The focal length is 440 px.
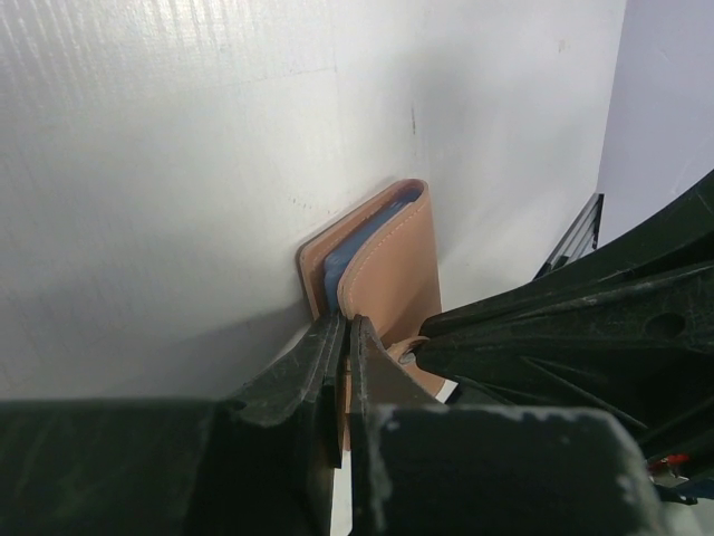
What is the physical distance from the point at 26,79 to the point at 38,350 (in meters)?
0.053

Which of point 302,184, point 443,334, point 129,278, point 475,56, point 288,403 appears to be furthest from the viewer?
point 475,56

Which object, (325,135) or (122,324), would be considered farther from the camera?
(325,135)

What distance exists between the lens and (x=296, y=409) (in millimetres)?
70

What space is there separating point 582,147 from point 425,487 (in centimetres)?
54.9

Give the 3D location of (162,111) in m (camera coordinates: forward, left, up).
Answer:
(0.100, 0.046, 0.037)

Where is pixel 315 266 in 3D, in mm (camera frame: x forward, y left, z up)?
(148, 16, 2)

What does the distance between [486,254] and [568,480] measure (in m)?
0.285

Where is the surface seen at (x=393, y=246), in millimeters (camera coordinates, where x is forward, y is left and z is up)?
(161, -12, 10)

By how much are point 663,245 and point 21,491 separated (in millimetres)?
161

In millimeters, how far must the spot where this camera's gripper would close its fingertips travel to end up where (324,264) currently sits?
21

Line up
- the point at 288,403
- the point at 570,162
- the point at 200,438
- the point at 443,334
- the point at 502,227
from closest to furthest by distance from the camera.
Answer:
the point at 200,438
the point at 288,403
the point at 443,334
the point at 502,227
the point at 570,162

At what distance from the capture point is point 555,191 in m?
0.428

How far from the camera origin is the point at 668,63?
1.819 ft

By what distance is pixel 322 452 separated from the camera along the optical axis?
0.264 ft

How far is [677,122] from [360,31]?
614 millimetres

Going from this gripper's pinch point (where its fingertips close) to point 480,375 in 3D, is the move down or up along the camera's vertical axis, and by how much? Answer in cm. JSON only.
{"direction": "down", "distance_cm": 2.3}

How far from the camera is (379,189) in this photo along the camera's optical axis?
7.05 inches

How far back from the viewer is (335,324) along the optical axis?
128mm

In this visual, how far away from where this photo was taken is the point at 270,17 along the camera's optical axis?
0.118 m

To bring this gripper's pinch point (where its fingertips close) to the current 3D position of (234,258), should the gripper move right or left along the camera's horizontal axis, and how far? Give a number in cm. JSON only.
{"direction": "left", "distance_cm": 3.2}

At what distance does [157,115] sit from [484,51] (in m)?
0.192

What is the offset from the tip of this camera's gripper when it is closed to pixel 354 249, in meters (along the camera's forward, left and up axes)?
(0.002, -0.002, 0.024)

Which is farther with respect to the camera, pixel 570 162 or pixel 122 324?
pixel 570 162

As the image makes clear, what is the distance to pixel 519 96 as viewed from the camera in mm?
290

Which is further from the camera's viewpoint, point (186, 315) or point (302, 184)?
point (302, 184)

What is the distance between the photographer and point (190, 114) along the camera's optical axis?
0.346 feet
